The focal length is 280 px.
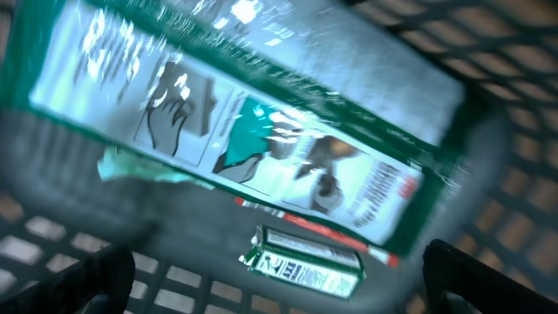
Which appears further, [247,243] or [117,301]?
[247,243]

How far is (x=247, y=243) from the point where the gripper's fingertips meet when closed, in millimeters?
158

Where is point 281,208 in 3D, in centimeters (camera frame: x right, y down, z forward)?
(0.1, 4.2, 23.4)

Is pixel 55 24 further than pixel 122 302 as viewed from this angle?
Yes

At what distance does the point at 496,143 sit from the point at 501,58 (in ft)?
0.370

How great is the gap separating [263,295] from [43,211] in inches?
7.34

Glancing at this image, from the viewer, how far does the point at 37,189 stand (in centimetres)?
21.6

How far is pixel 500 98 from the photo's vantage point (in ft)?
0.619

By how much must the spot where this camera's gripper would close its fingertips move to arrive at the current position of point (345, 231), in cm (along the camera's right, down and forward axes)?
(5.8, 3.0, 14.9)

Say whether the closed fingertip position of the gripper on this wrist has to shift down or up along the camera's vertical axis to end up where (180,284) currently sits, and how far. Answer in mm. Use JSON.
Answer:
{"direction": "down", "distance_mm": 66}

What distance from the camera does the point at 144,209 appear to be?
0.231 meters

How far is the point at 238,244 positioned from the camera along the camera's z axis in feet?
0.804

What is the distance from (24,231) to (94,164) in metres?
0.061

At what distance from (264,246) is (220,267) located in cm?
5.4

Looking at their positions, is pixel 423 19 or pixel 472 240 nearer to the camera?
pixel 423 19

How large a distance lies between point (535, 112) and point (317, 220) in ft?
0.547

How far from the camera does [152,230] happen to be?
0.234 metres

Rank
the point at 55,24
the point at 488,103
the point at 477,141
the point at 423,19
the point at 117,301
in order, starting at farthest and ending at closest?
the point at 477,141, the point at 488,103, the point at 55,24, the point at 423,19, the point at 117,301

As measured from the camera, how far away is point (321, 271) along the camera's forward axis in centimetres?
22.9

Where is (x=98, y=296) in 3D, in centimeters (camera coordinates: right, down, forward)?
(-5.1, 3.9, 7.9)

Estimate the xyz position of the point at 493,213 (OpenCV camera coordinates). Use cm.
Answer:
(17.4, 4.6, 22.9)

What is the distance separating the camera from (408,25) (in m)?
0.163

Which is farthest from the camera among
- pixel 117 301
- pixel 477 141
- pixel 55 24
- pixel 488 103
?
pixel 477 141

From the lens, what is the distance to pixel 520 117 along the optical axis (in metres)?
0.196

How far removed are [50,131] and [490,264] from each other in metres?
0.348

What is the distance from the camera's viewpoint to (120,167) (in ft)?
0.712

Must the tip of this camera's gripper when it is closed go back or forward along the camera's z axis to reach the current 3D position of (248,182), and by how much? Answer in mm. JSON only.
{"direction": "forward", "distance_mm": 130}
